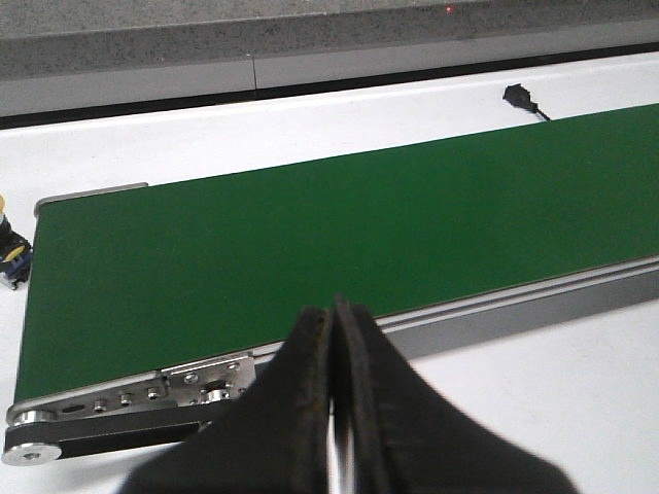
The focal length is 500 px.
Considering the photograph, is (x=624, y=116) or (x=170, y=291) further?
(x=624, y=116)

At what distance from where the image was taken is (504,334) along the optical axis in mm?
381

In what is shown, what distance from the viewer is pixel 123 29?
470mm

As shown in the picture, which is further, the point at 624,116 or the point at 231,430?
the point at 624,116

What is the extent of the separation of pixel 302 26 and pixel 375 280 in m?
0.298

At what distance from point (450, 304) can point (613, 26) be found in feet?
1.596

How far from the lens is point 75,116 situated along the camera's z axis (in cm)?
53.4

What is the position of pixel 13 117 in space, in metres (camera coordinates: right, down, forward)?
(-0.325, -0.109, 0.523)

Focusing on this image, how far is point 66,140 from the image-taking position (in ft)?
1.678

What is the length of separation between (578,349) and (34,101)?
54.5cm

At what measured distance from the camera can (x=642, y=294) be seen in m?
0.400

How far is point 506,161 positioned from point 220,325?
0.844ft

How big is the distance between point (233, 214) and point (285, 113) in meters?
0.218

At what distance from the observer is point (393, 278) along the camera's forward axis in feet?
1.090

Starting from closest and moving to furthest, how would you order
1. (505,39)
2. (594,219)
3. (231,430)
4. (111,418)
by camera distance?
(231,430), (111,418), (594,219), (505,39)

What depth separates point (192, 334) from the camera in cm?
30.2

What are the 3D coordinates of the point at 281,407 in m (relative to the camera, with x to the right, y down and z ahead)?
(-0.007, 0.027, 0.073)

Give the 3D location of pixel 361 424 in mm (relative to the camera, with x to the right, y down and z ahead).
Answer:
(5, 30, 75)

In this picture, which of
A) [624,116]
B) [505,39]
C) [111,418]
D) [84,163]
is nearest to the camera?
[111,418]

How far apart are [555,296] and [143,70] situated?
0.430 metres

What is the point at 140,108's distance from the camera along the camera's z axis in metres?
0.546

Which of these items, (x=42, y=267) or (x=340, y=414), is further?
(x=42, y=267)

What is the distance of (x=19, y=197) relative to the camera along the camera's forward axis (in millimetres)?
460
